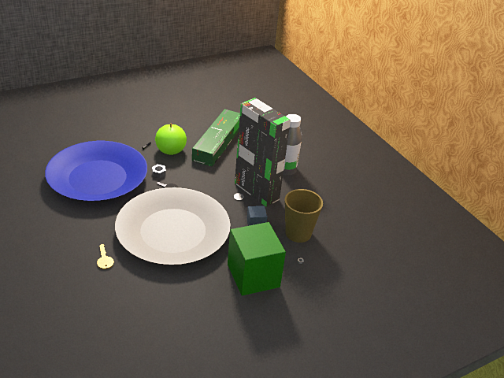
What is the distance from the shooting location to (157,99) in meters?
1.484

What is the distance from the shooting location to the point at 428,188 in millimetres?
1290

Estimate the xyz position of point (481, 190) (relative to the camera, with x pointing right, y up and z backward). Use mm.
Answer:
(459, -2, -1225)

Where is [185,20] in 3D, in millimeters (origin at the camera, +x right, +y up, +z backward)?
(-172, 436, -1589)

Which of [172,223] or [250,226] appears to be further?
[172,223]

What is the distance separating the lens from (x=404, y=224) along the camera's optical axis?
1.193 meters

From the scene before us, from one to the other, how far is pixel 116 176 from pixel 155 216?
0.147 metres

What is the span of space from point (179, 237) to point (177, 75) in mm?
614

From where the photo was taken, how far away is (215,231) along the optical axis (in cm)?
111.8

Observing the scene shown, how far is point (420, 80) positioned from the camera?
1.302m

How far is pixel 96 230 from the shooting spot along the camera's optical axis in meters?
1.113

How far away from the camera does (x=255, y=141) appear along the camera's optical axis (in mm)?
1145

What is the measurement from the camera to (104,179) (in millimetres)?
1224

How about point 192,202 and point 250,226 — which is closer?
point 250,226

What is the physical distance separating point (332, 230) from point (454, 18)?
470 millimetres

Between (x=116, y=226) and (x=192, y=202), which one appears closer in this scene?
(x=116, y=226)

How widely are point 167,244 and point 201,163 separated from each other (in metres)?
0.257
